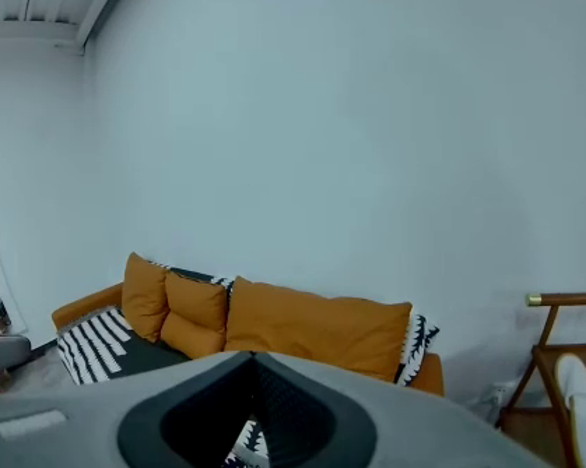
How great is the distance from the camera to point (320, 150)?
0.544 metres

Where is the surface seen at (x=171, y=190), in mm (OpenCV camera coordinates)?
(-526, -199, 829)

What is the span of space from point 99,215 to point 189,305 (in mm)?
1398

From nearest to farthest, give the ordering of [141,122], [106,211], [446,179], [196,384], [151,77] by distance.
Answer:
[196,384] → [446,179] → [151,77] → [141,122] → [106,211]

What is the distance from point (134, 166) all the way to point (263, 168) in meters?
0.828

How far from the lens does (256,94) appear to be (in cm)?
57.5

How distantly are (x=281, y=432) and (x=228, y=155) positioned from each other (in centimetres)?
72.2

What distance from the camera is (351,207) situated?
54.6cm

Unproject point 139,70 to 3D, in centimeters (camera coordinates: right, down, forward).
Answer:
(-75.1, -87.9, 77.4)

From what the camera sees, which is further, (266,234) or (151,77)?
(151,77)

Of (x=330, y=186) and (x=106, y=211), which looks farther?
(x=106, y=211)

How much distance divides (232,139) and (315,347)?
65.5cm

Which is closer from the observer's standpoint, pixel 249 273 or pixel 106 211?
pixel 249 273

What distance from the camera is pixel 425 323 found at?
0.513 m

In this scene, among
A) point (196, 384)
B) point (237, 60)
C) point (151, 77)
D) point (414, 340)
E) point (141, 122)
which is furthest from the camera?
point (141, 122)

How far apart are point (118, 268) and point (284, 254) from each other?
154.9cm

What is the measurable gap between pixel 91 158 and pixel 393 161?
201.1 cm

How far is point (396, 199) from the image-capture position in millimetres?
496

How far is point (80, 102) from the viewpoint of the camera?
104.4 centimetres

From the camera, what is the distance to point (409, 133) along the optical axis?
0.446 m

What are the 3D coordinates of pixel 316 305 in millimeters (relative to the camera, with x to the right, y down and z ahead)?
(61, 173, 505)

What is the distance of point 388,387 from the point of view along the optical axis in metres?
0.069

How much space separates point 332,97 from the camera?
19.50 inches
